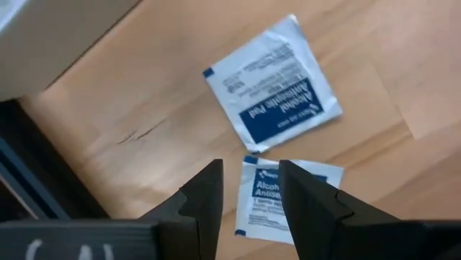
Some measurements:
gripper aperture needed for the white antiseptic pad packet seen at (268, 82) in millimetres? Just the number. 48
